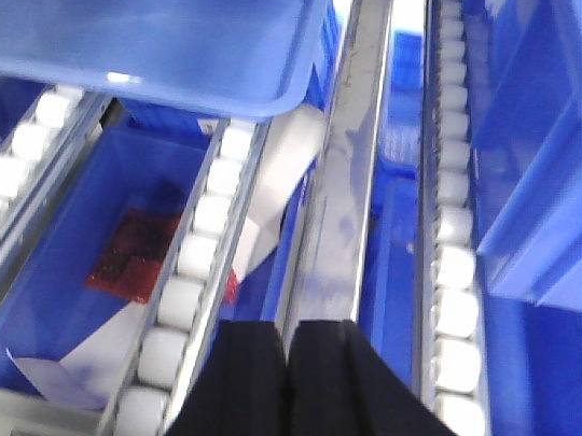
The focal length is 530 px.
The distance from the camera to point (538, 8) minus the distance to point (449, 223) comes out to -5.8 centimetres.
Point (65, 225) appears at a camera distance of 81.3 centimetres.
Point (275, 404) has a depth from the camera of 8.8 centimetres.
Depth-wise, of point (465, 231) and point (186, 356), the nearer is point (186, 356).
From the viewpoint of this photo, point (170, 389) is 30.3 centimetres away.
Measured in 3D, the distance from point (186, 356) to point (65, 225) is 58.4 centimetres.
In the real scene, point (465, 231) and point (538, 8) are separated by 14.9 centimetres, point to point.
